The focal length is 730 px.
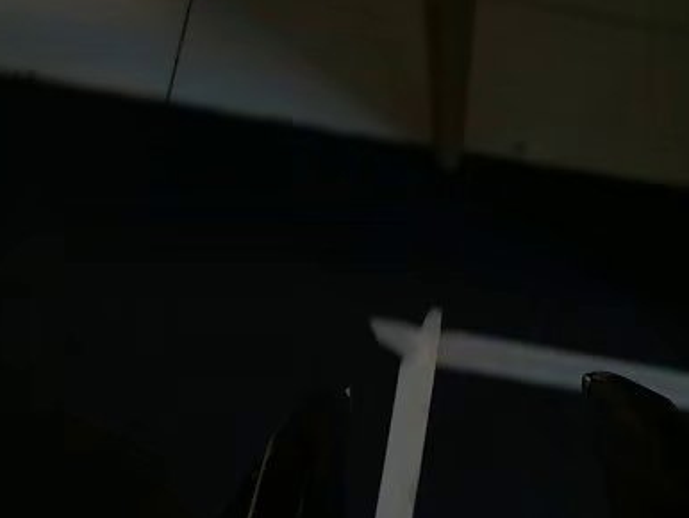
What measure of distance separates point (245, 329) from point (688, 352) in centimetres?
36.8

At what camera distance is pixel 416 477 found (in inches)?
22.14

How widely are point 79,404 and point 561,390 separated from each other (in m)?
0.38

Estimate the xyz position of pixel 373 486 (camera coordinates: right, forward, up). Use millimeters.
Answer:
(24, 561, -179)

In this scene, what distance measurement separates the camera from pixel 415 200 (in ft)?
2.01

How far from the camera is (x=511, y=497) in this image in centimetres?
55.7

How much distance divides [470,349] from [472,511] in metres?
0.13

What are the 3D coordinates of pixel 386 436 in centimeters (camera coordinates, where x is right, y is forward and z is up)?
(3.5, 56.9, -14.2)

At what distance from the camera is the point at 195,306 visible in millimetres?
597

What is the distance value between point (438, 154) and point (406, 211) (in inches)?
2.25

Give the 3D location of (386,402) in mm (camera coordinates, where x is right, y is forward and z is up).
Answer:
(35, 575, -116)

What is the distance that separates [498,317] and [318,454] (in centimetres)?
51.7

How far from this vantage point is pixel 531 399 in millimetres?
573

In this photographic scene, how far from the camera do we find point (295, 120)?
63.8cm

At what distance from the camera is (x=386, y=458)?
0.57 metres

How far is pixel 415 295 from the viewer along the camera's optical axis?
23.41 inches

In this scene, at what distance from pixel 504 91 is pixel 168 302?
0.34m

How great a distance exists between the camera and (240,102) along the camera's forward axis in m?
0.65
